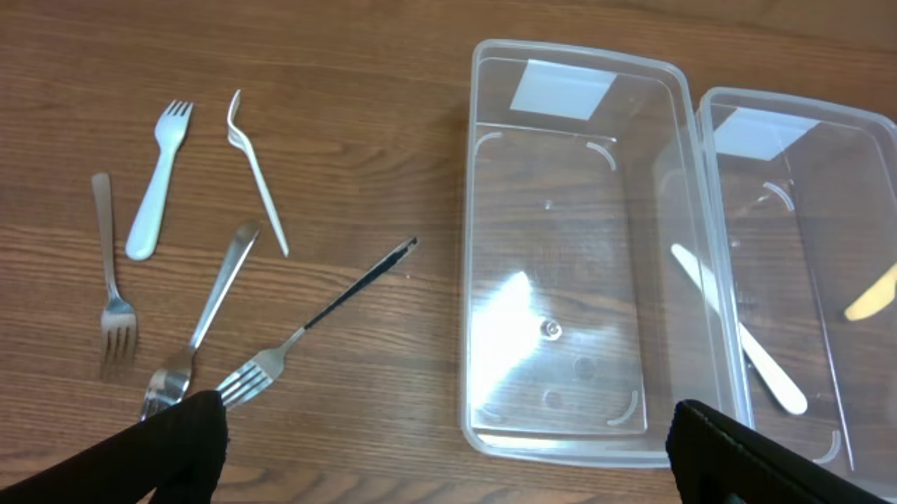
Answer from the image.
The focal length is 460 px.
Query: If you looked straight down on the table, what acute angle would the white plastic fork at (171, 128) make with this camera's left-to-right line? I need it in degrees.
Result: 89°.
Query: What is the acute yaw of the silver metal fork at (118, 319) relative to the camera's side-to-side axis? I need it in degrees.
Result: 74°.
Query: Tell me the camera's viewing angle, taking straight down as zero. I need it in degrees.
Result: 22°.
